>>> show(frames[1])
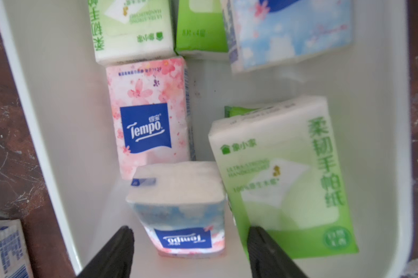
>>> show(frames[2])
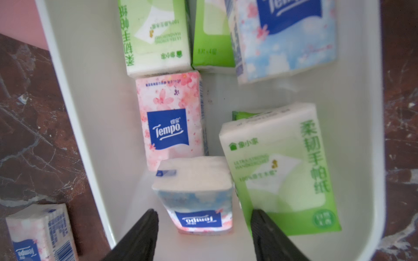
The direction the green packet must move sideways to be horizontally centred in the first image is left.
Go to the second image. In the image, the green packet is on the right.
